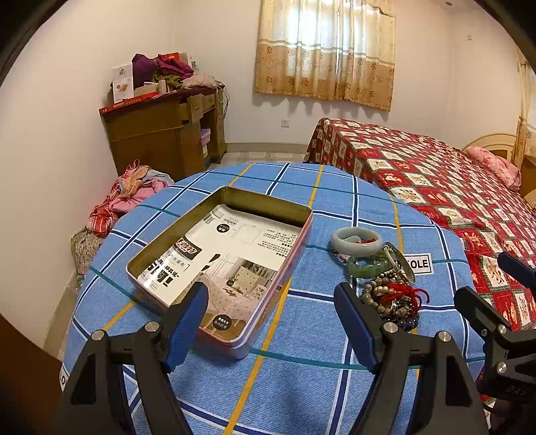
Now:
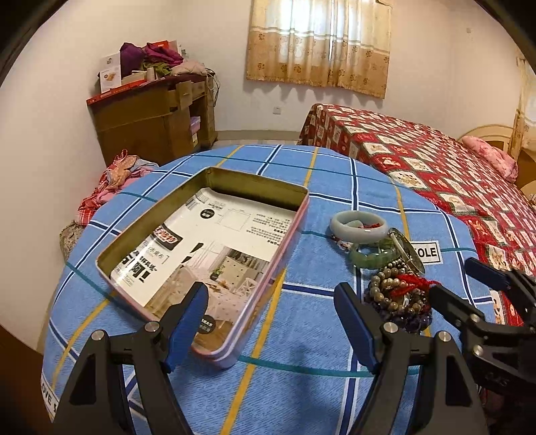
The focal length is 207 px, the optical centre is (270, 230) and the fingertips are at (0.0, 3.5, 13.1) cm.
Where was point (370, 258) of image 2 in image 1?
[364, 269]
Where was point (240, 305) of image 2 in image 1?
[252, 307]
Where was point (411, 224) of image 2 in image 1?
[406, 238]
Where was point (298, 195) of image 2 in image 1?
[303, 214]
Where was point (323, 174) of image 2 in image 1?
[327, 192]
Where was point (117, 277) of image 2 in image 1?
[144, 282]
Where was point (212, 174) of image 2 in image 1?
[227, 193]
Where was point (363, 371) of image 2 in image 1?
[354, 365]
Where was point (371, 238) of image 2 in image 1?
[367, 251]
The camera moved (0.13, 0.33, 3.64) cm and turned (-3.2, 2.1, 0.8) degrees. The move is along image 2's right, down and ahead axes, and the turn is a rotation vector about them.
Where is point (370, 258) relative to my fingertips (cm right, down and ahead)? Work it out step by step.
Same point in image 1: (364, 269)
Lens distortion: small
Without the rotation = (364, 269) rotated by (3.2, -2.1, -0.8) degrees = (355, 255)
Shift in x = 355 - 370 = -15 px
Pixels from centre = 355 - 270 = 85 px
Depth = (focal length * move right - pixels from centre * move ahead) / shift = (207 * 0.13 - 85 * 3.64) / (-15) = (26.91 - 309.4) / (-15) = -282.49 / (-15) = 18.8 cm
Right of the camera: about 10.0 cm
Down from the camera: about 2.8 cm
From the fingertips = (right, down, depth) - fingertips = (10.0, 2.8, 18.8) - (0.0, 3.5, 13.1) = (10.0, -0.7, 5.7) cm
If I closed now, would that point be between the fingertips? no
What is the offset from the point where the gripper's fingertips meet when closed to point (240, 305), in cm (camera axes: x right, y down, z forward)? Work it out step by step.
Same point in image 1: (252, 307)
Lens distortion: small
Without the rotation = (252, 307) rotated by (3.2, -2.1, -0.8) degrees = (246, 295)
Shift in y = 295 - 305 = -10 px
Pixels from centre = 295 - 230 = 65 px
Depth = (focal length * move down - pixels from centre * move ahead) / shift = (207 * 0.33 - 65 * 3.64) / (-10) = (68.31 - 236.6) / (-10) = -168.29 / (-10) = 16.8 cm
Right of the camera: about -2.6 cm
Down from the camera: about 6.5 cm
From the fingertips = (right, down, depth) - fingertips = (-2.6, 6.5, 16.8) - (0.0, 3.5, 13.1) = (-2.6, 3.0, 3.7) cm
If I closed now, would that point be between the fingertips? no
